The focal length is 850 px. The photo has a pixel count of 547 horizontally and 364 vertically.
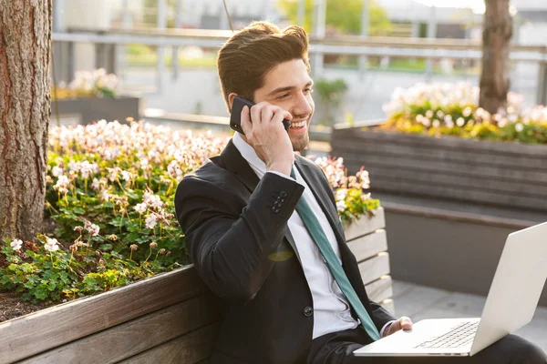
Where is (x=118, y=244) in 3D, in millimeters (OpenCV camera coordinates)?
(-532, 214, 2910)

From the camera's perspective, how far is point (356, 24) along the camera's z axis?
3244 centimetres

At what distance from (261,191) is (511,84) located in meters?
5.48

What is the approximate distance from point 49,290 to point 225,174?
1.98ft

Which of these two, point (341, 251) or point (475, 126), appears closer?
point (341, 251)

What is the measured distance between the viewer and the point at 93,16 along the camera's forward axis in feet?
39.9

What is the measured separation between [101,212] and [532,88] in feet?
16.6

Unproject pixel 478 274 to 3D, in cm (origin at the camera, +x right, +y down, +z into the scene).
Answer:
(128, 58, 531)

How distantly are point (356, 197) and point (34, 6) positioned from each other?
1.54m

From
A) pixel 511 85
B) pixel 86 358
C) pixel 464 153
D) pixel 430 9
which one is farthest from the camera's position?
pixel 430 9

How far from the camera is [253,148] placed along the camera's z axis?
2.56m

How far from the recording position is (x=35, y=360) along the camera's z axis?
2010 mm

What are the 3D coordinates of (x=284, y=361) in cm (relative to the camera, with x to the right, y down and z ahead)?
(3, 50, 235)

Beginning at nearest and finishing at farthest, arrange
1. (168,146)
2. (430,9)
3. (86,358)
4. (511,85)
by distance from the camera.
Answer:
(86,358) < (168,146) < (511,85) < (430,9)

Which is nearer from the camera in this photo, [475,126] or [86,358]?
[86,358]

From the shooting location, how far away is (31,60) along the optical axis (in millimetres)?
2852

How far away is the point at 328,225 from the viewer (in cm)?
269

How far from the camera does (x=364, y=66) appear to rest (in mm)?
8398

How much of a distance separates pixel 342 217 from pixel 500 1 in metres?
3.65

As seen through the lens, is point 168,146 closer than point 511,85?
Yes

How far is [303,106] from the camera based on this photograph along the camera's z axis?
101 inches

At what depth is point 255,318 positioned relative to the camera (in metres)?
2.36

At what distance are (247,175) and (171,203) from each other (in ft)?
2.19
